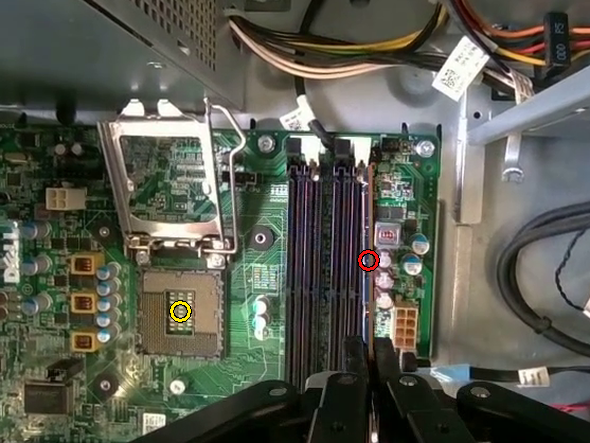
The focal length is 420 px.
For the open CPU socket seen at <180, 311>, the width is 4.0 cm.
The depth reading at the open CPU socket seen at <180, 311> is 19.8 cm.
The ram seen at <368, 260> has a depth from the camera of 18.8 cm.
